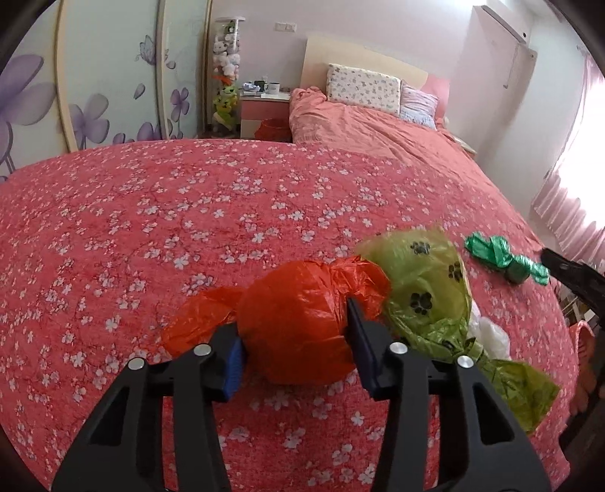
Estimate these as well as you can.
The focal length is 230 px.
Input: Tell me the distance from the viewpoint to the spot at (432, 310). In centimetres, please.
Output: About 13.5 cm
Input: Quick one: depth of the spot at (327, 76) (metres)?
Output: About 1.605 m
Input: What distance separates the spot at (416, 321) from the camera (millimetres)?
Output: About 135 mm
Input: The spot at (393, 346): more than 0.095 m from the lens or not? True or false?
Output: False
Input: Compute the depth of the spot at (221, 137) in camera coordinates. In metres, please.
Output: About 1.956 m
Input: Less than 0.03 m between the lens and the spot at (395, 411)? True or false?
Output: False
